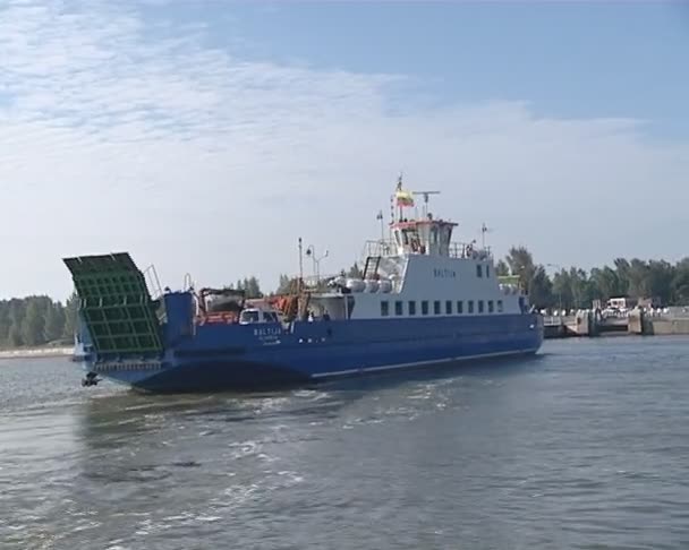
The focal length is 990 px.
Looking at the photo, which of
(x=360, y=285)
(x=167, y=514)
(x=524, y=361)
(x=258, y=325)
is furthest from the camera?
(x=524, y=361)

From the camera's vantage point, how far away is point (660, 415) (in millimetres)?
23047

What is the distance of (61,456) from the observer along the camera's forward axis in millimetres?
21078

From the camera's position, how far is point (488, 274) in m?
51.5

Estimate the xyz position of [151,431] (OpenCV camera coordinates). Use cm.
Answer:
(-475, 386, 2436)

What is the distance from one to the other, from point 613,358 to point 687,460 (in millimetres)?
34553

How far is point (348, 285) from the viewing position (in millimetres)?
41531

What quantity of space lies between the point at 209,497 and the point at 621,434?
358 inches

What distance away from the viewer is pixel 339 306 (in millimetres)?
40688

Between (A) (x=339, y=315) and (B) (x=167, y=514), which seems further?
(A) (x=339, y=315)

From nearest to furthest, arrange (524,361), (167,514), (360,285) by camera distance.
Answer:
(167,514) → (360,285) → (524,361)

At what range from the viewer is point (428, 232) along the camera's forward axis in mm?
48594

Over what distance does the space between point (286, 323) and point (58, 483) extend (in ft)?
62.9

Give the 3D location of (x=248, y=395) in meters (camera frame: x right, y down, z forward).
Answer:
(-3.26, 4.11, 33.69)

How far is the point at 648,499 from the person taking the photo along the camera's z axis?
14.2 metres

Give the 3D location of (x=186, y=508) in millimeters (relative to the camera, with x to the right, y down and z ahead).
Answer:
(-2375, 3515, 14875)

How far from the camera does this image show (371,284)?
42.1 m

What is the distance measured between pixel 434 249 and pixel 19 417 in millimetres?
23688

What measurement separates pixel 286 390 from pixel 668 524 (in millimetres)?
23111

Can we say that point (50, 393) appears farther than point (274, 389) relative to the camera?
Yes

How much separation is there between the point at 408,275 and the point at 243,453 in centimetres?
2505

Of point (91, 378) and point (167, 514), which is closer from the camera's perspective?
point (167, 514)

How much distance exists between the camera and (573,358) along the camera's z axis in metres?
52.4
